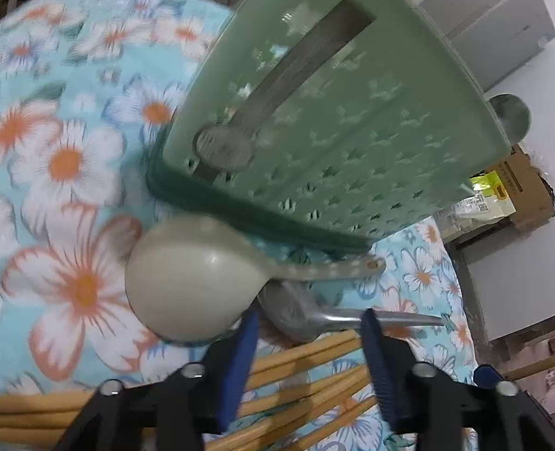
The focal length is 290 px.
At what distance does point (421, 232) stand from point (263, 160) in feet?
0.73

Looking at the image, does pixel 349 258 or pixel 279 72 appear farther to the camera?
pixel 349 258

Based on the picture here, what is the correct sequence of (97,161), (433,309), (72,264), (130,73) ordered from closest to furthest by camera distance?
1. (72,264)
2. (97,161)
3. (130,73)
4. (433,309)

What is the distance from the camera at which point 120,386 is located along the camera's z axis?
0.220ft

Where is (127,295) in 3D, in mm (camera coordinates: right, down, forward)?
(-64, 28, 107)

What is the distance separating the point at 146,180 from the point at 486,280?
6.392 feet

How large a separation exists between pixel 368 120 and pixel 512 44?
220.3 centimetres

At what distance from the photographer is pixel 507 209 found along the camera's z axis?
1106 mm

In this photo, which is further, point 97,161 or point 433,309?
point 433,309

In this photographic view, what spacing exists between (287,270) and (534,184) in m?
1.63

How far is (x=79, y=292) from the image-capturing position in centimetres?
9.5

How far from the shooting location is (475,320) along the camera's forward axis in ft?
4.36

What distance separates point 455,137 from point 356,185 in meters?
0.06

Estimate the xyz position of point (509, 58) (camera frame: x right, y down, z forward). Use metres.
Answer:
(1.552, -1.239, 1.244)

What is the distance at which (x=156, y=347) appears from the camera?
4.12 inches

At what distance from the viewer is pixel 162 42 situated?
0.18 meters

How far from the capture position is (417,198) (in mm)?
149

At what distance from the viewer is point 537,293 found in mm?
1127

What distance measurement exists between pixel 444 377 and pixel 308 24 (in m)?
0.11

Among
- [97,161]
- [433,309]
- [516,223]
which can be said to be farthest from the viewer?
[516,223]

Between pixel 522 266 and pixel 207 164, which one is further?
pixel 522 266

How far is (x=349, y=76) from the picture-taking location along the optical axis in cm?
8.5

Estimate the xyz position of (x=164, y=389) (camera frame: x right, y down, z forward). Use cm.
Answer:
(-3.3, 4.5, 6.7)
